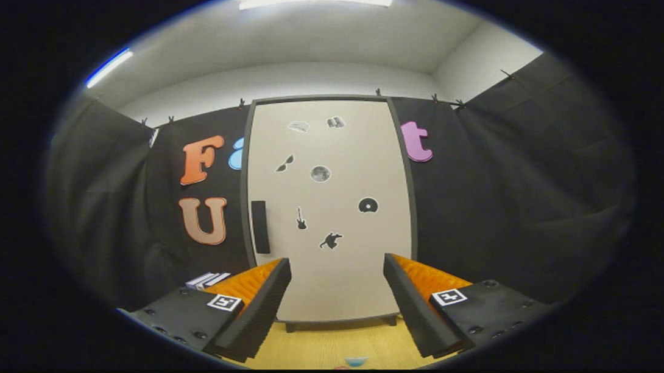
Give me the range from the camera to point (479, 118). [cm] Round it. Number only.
94
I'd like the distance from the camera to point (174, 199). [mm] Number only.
880
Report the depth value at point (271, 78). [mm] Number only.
1643
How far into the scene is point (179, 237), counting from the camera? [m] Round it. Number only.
0.85
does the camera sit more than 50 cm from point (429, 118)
Yep.
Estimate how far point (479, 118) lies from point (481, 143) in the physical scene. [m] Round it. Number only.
0.20
